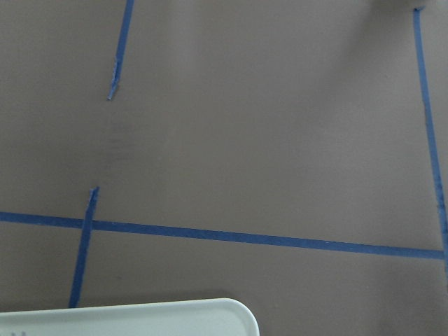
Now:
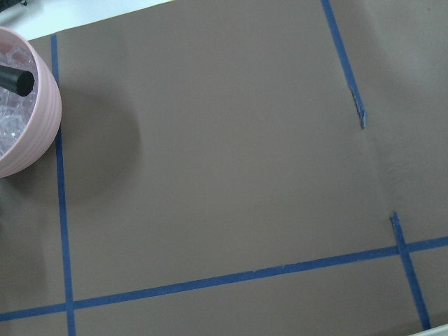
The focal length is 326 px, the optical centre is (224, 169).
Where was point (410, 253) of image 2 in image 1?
[92, 230]
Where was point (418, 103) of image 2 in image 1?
[169, 95]
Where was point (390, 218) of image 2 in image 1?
[90, 191]
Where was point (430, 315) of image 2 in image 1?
[82, 296]
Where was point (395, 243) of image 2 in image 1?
[82, 217]
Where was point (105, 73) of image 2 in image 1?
out of view
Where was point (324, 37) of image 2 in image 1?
[116, 7]
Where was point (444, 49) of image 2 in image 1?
[216, 56]
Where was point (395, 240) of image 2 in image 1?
[84, 214]
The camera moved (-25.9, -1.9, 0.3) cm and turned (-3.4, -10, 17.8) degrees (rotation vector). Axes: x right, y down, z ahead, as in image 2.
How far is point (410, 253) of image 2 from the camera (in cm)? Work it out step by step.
In image 1: (92, 230)
Lens distortion: small
Without the rotation = (92, 230) rotated by (3.4, 10, -17.8) degrees = (175, 235)
Parallax in x = 175 - 410 = -235 px
Pixels from centre = 175 - 224 = -49 px
Depth = (focal length * move right - pixels from centre * move ahead) / parallax = (326 * (-25.9) - (-49) * 0.3) / (-235) = (-8443.4 - (-14.7)) / (-235) = -8428.7 / (-235) = 35.9 cm
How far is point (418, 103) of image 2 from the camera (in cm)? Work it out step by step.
In image 1: (169, 95)
Lens distortion: small
Without the rotation = (169, 95) rotated by (3.4, 10, -17.8) degrees = (202, 88)
Parallax in x = 202 - 418 = -216 px
Pixels from centre = 202 - 224 = -22 px
Depth = (focal length * move right - pixels from centre * move ahead) / parallax = (326 * (-25.9) - (-22) * 0.3) / (-216) = (-8443.4 - (-6.6)) / (-216) = -8436.8 / (-216) = 39.1 cm
